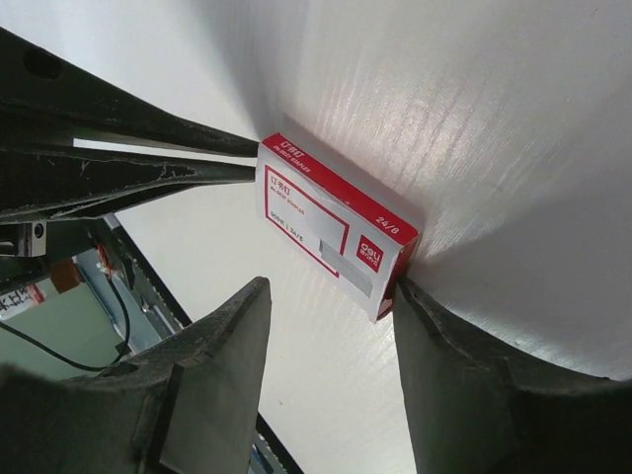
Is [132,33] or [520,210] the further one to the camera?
[132,33]

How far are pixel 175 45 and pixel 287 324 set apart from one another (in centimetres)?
15.1

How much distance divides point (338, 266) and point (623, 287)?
0.283 ft

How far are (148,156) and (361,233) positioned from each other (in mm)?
75

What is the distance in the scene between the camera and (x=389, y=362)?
175 millimetres

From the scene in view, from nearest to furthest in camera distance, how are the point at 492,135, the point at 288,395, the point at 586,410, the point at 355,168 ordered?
the point at 586,410, the point at 492,135, the point at 355,168, the point at 288,395

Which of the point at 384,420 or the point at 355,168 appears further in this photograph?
the point at 384,420

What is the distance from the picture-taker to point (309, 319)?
0.214 metres

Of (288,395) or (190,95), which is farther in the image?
(288,395)

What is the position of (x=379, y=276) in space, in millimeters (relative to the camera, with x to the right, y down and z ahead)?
(21, 13, 136)

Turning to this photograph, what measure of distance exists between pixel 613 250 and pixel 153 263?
1.332ft

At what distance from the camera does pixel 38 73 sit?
0.118 metres

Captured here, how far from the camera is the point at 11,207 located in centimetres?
11.6

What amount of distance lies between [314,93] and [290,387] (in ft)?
0.668

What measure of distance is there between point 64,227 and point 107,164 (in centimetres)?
44.5

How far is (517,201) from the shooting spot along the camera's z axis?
0.100 m

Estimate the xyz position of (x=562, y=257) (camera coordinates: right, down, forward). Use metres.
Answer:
(0.059, 0.005, 0.098)

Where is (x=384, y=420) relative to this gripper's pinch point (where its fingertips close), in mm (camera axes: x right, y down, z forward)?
(28, 70, 51)

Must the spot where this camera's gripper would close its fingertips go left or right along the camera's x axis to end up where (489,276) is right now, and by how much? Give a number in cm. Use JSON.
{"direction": "right", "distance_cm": 4.3}

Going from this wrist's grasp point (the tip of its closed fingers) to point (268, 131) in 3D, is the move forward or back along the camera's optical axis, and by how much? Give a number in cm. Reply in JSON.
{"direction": "forward", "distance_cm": 2.0}

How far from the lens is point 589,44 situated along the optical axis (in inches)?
2.99

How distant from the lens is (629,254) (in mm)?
86

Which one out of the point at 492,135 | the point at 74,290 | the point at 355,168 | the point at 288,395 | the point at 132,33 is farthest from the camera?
the point at 74,290

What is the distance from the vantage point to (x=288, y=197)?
156 mm

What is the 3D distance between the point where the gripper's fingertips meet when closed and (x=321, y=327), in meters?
0.065

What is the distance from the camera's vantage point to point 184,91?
21.0cm

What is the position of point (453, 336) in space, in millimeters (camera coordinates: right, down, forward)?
(30, 21, 89)
